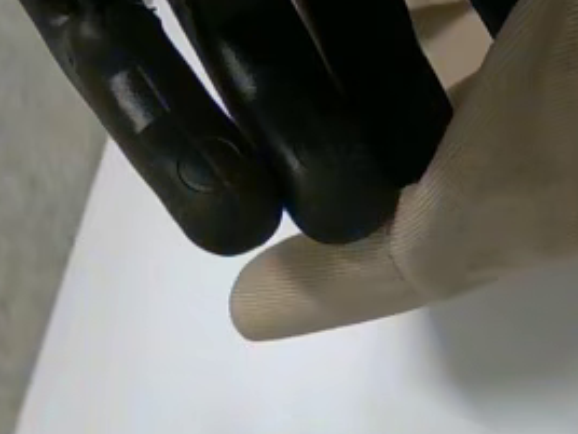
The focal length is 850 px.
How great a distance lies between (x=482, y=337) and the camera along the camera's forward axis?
0.716 feet

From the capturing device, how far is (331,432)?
268 mm

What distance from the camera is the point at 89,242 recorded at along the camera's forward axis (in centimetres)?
53.5

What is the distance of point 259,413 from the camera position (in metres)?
0.31

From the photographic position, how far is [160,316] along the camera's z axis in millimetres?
412

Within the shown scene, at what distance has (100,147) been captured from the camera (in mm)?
560

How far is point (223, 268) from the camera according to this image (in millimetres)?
372

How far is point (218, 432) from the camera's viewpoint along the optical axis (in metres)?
0.33

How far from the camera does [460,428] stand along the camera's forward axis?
0.22m
